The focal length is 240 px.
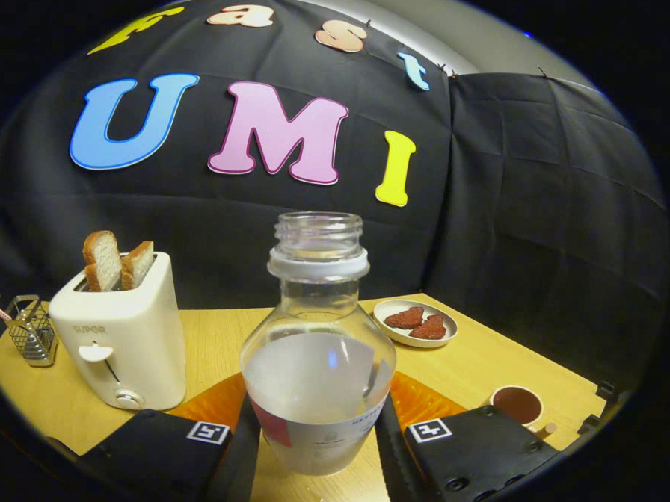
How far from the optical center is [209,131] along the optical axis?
0.443 meters

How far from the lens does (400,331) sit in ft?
1.550

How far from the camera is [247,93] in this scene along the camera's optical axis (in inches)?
18.12

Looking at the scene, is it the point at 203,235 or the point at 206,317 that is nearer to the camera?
the point at 206,317

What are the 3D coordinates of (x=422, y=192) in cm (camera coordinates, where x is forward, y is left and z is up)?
(93.2, -35.5, 27.8)

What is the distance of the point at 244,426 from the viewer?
66 millimetres

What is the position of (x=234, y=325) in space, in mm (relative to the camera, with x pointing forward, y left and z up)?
(428, 195, -164)

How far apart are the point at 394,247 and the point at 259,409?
2.830 ft

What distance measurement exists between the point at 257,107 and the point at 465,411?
2.242 ft

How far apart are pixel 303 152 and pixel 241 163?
16.8cm

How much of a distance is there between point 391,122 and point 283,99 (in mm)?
415

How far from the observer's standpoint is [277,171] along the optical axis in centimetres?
56.4

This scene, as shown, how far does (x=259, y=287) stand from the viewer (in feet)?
1.993

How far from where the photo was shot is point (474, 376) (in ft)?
1.084

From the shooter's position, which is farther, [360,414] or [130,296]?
[130,296]

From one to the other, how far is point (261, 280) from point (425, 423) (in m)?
0.590

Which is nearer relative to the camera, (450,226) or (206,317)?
(206,317)

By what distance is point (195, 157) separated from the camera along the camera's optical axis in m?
0.443

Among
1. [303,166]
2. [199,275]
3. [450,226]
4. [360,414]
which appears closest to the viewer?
[360,414]

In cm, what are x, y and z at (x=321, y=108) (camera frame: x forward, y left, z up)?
(58.6, 3.2, 46.7)

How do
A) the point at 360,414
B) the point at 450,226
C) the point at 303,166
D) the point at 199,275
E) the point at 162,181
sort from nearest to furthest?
the point at 360,414 → the point at 162,181 → the point at 199,275 → the point at 303,166 → the point at 450,226

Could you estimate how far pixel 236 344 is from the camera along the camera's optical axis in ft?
1.193

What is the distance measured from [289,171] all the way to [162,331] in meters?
0.513
